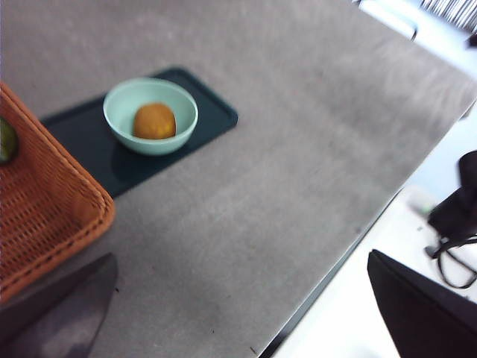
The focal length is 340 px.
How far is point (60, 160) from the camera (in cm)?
37.1
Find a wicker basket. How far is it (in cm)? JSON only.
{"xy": [55, 209], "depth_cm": 39.2}
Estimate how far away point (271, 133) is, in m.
0.55
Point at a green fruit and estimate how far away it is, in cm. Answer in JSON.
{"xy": [9, 139], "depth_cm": 39.0}
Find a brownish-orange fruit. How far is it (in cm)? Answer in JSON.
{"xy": [154, 121], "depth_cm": 45.3}
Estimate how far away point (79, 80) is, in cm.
53.2
